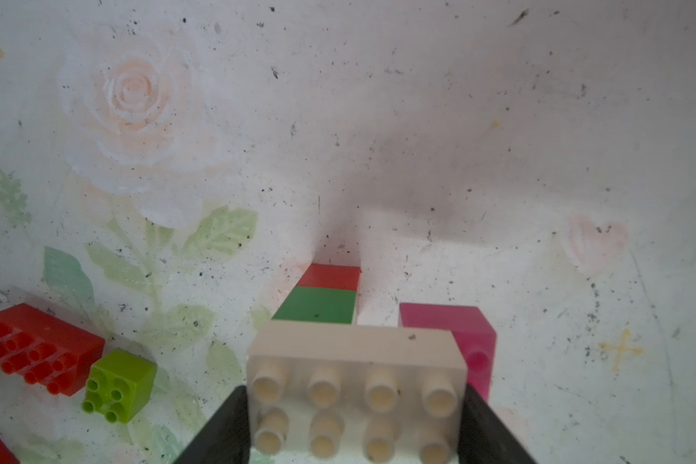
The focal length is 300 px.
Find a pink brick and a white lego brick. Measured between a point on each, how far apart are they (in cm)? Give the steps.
Pink brick: at (484, 334), depth ≈ 11.3 cm
White lego brick: at (348, 388), depth ≈ 8.4 cm
Difference across the image ≈ 5.1 cm
Depth difference = 11.3 - 8.4 = 2.9 cm
Distance = √(difference across the image² + depth difference²) = √(5.1² + 2.9²) = 5.9 cm
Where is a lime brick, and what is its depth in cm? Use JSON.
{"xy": [121, 379], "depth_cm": 19.4}
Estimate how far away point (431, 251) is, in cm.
18.2
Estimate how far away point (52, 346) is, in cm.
19.7
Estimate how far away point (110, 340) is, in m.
0.21
